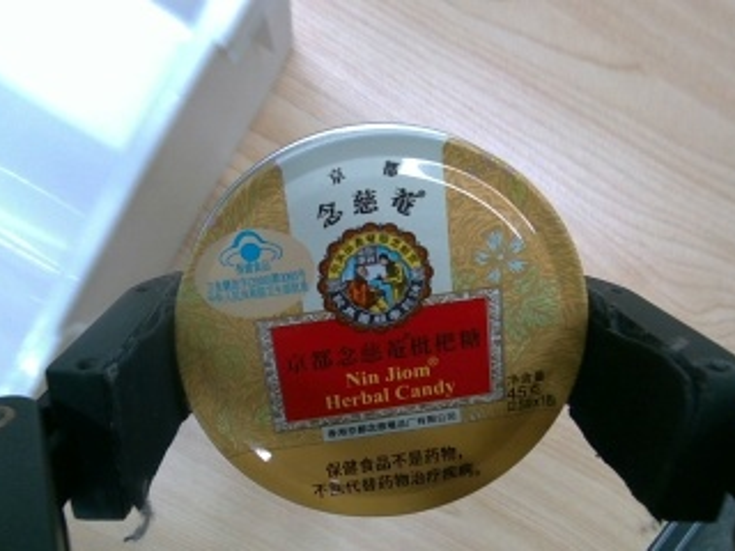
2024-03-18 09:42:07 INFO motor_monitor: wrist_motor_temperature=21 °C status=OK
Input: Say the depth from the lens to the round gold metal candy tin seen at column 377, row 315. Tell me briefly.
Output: Estimated at 7.9 centimeters.
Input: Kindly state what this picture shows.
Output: The picture shows a round tin of herbal candy held between two black gripper jaws above a light wood-grain surface.
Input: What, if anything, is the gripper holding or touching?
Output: The gripper is holding a round, gold-coloured candy tin.
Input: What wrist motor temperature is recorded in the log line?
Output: 21 °C
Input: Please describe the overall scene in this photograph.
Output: A round, gold-coloured tin of Nin Jiom Herbal Candy is positioned between two black gripper jaws, with its printed lid facing the camera. Behind it is a light wood-grain surface, and a white, box-like object is partly visible at the upper left.
